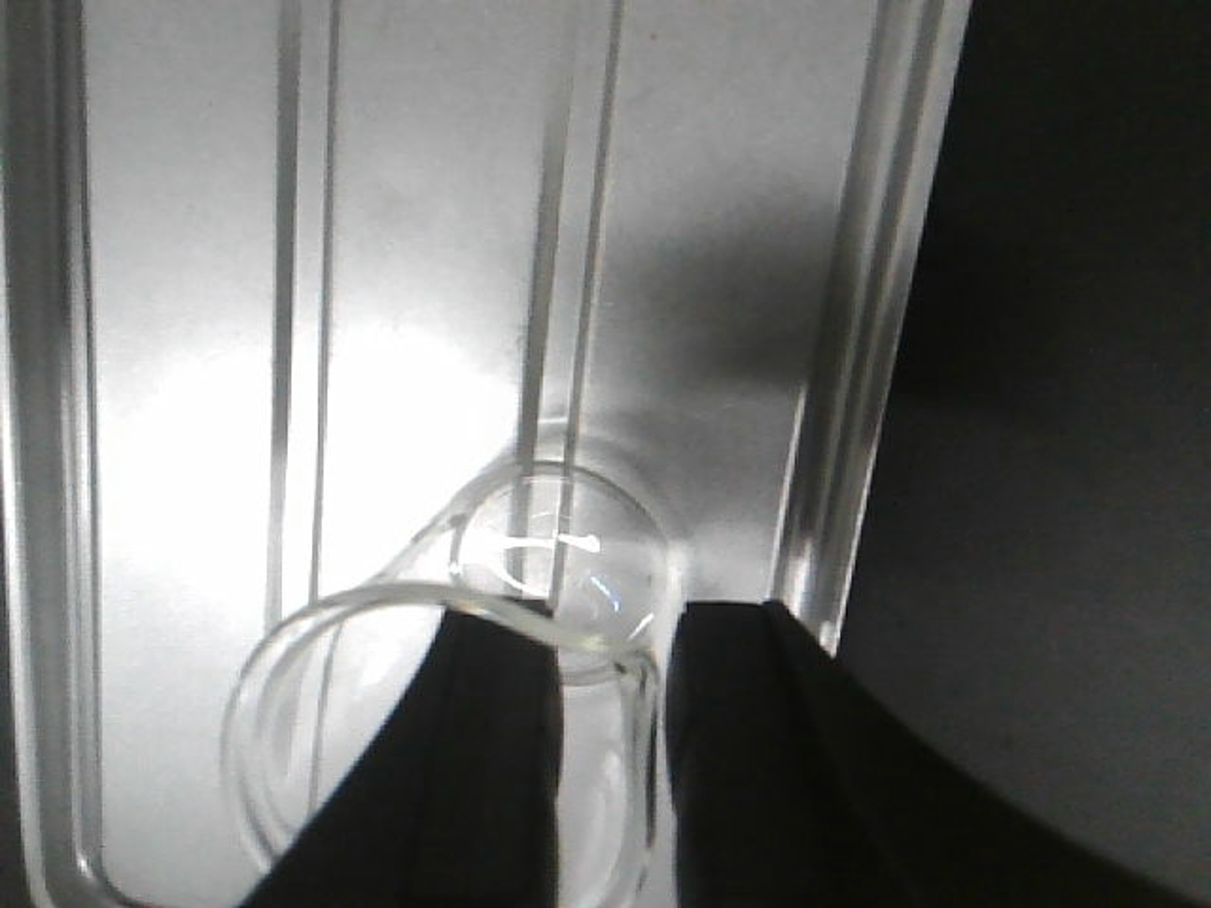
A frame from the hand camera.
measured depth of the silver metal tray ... 15.9 cm
